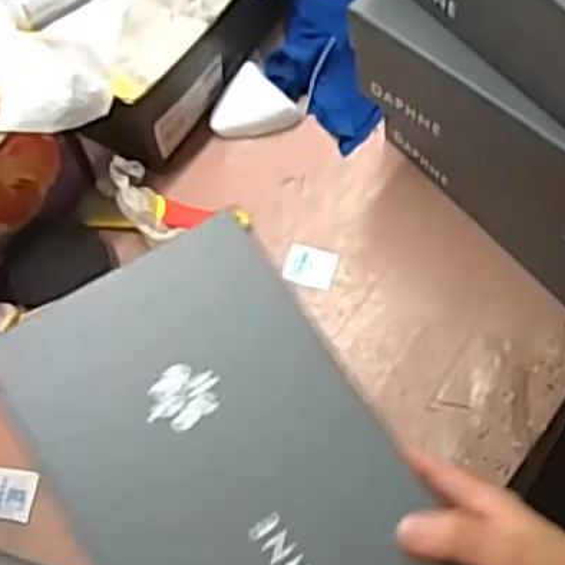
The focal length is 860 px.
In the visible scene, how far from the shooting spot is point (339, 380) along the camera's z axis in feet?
1.459

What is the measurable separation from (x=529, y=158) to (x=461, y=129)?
7.1 cm

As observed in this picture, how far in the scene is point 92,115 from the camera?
759 millimetres

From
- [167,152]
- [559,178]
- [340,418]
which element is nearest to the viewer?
[340,418]

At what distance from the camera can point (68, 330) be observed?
0.458 meters

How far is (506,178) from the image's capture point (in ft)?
2.551

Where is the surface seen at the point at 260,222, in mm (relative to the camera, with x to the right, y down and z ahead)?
(-19, -53, 840)

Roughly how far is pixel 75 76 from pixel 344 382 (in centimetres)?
40.7

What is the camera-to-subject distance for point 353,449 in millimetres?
432

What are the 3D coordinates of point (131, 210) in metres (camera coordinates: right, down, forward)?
(-0.131, -0.060, 0.802)

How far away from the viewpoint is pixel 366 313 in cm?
77.3

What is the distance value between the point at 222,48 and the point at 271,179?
0.408 ft

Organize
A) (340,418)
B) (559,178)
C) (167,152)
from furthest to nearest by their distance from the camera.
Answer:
1. (167,152)
2. (559,178)
3. (340,418)

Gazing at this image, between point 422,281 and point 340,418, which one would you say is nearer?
point 340,418

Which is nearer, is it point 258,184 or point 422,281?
point 422,281

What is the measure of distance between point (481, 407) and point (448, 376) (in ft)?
0.133

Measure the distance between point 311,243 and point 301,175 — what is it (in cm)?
7.5

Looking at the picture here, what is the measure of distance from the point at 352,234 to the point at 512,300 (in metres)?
0.164

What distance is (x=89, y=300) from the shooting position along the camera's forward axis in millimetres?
466

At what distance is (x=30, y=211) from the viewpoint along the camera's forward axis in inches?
31.93

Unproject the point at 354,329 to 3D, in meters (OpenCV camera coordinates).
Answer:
(0.065, 0.042, 0.765)

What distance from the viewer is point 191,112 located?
0.856 m
